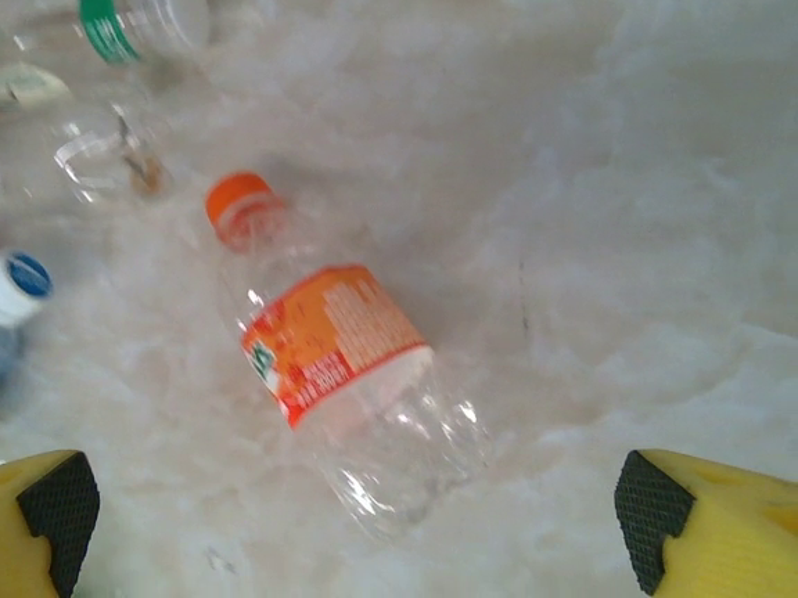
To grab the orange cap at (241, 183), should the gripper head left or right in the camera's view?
left
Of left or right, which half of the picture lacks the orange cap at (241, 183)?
right
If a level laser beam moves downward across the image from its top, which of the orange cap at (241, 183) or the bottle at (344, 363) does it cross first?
the orange cap
